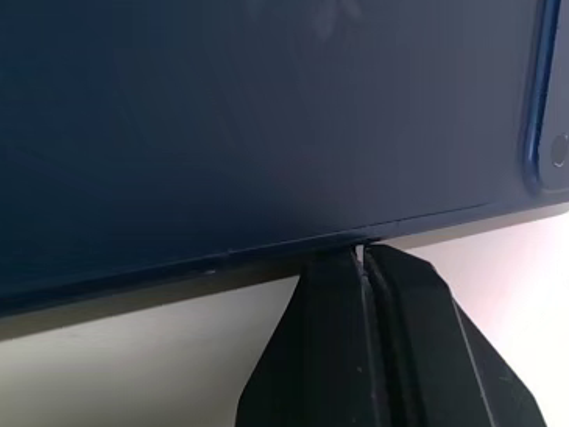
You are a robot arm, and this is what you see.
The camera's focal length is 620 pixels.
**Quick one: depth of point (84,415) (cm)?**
8.0 centimetres

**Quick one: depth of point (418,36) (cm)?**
9.0 centimetres

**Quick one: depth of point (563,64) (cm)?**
11.5 centimetres

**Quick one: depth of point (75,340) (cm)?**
8.0 centimetres

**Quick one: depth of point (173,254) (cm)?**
7.6 centimetres

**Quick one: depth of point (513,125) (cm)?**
10.9 centimetres

